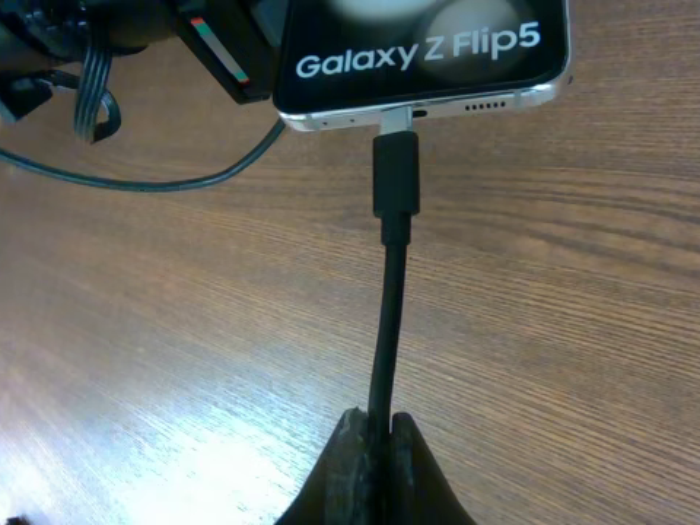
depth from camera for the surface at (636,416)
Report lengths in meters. Depth: 0.178 m.
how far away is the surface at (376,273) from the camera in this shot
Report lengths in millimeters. The depth is 266 mm.
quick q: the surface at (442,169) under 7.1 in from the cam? No
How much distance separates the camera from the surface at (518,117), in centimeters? Around 23.3 cm.
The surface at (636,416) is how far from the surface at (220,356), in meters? 0.253 m
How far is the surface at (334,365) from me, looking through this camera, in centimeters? It's 27.1 cm away.
